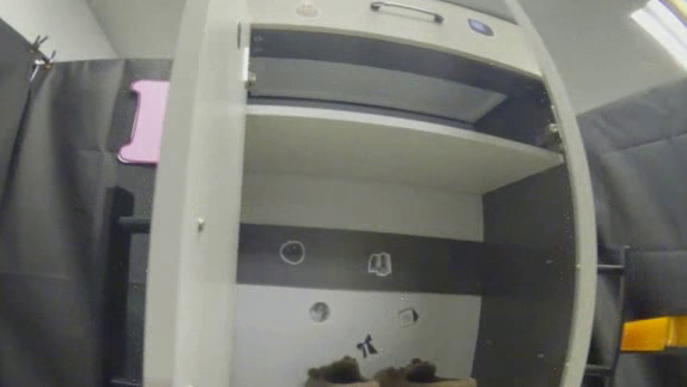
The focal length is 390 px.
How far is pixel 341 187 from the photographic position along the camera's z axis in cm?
74.0

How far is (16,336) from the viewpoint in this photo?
0.637 m

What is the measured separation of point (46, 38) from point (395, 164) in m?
1.364

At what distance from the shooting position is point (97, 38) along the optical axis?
2.182 meters

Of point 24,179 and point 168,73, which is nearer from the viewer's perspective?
point 24,179

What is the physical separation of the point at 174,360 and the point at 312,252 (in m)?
0.553

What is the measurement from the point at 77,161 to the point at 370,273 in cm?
86.6

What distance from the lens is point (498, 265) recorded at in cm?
70.7

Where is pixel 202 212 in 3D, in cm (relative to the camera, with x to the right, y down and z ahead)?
(-7.6, 1.1, 19.9)

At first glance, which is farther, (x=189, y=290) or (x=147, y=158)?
(x=147, y=158)

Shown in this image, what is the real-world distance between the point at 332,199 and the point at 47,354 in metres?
0.829

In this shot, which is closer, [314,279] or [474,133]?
[474,133]

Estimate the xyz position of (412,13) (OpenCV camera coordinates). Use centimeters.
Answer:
(14.3, -34.8, 58.2)

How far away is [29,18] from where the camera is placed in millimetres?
1271

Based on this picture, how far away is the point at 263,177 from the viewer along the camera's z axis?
715 millimetres

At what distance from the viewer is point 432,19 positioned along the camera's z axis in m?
0.589

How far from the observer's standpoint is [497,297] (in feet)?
2.245
